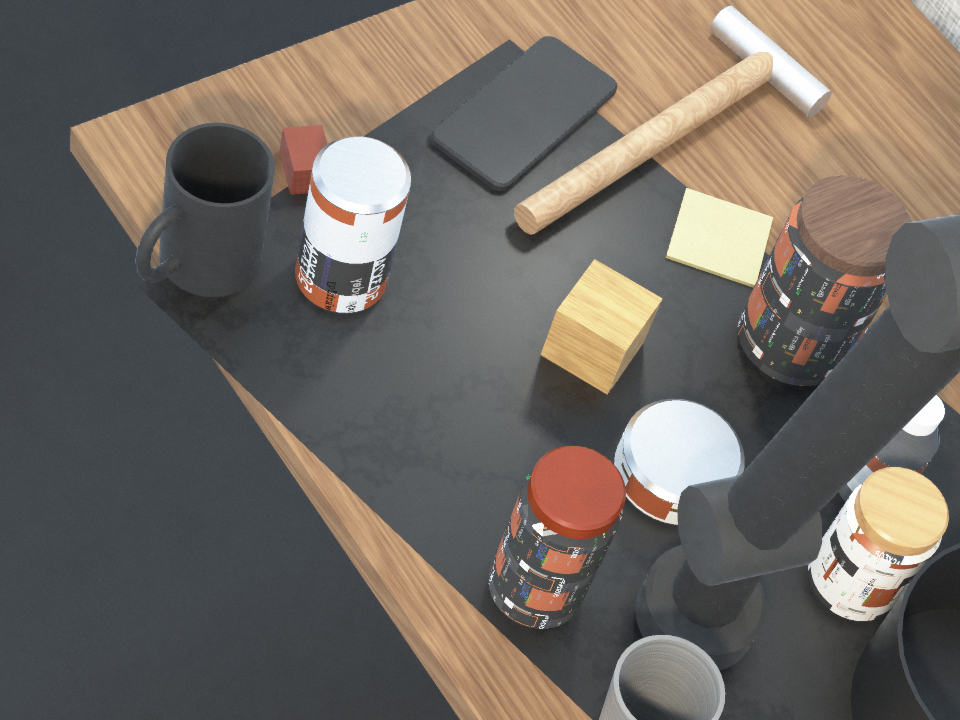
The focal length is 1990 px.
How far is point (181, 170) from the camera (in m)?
1.363
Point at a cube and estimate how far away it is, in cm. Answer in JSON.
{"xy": [600, 326], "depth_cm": 136.5}
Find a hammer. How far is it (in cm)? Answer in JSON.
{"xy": [681, 118], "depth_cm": 153.0}
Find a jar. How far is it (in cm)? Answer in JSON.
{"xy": [878, 543], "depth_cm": 125.7}
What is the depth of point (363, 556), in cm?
130.2
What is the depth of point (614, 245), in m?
1.479
